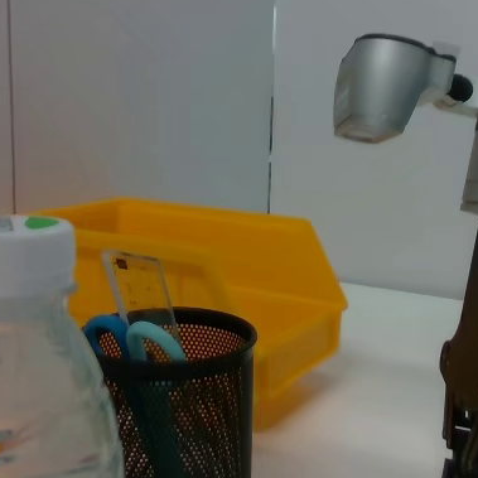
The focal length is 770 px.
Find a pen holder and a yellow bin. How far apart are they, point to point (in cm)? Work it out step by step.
Pen holder: pixel (183, 413), depth ≈ 32.6 cm
Yellow bin: pixel (259, 268), depth ≈ 59.5 cm
Gap in the image plane ≈ 5.1 cm
Depth gap = 59.5 − 32.6 = 26.9 cm
Straight-line distance = √(gap in the image plane² + depth gap²) = √(5.1² + 26.9²) = 27.4 cm
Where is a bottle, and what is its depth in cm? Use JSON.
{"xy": [17, 426], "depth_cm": 19.8}
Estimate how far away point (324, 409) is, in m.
0.533
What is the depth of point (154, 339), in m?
0.322
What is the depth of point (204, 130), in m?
0.784
